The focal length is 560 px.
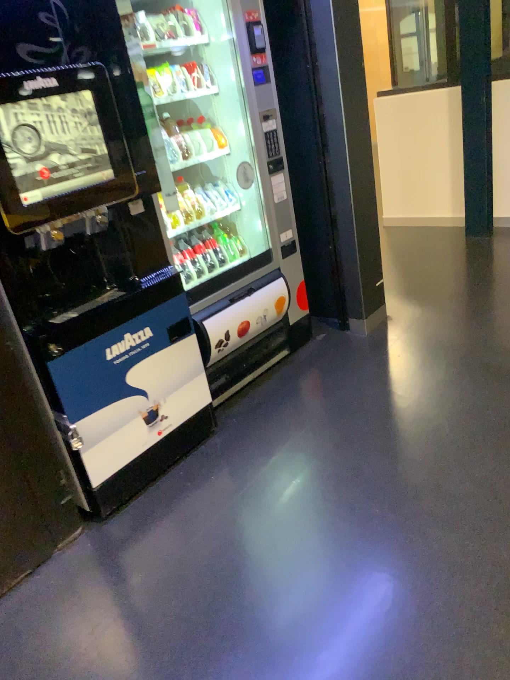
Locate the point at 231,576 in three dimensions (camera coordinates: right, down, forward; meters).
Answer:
(-0.07, 0.76, 1.76)

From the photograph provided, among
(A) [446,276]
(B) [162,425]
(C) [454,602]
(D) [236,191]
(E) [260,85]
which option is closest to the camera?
(C) [454,602]

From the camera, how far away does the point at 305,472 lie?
2.15m

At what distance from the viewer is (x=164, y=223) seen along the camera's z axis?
96.0 inches

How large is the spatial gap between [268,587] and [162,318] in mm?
1034

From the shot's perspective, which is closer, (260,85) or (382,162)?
(260,85)

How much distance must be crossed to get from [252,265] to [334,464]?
106 centimetres

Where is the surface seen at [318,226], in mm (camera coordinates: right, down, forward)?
(366, -601, 3166)

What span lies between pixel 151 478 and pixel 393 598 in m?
1.05

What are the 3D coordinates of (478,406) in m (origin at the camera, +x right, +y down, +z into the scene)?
(0.93, 0.31, 2.32)

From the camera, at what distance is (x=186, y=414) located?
2.34m

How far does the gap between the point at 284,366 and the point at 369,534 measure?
1291mm

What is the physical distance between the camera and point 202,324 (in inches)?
95.2

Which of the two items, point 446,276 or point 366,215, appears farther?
point 446,276

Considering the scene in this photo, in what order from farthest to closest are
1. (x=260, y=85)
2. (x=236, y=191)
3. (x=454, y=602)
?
1. (x=236, y=191)
2. (x=260, y=85)
3. (x=454, y=602)

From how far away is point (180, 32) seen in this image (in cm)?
249

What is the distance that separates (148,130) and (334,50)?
114 cm

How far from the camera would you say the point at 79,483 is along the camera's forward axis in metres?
2.00

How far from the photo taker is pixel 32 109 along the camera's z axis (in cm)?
165

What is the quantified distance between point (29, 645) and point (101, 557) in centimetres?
34

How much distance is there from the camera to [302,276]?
3.10m

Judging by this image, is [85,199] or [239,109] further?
[239,109]

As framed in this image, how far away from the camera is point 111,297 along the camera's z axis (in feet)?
6.79
